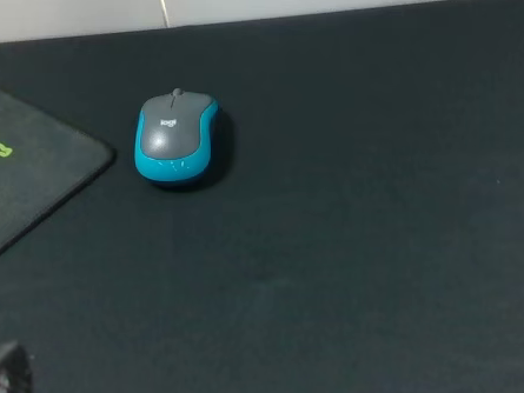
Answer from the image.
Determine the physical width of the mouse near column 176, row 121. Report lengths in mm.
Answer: 55mm
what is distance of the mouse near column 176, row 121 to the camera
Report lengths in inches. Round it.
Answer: 20in
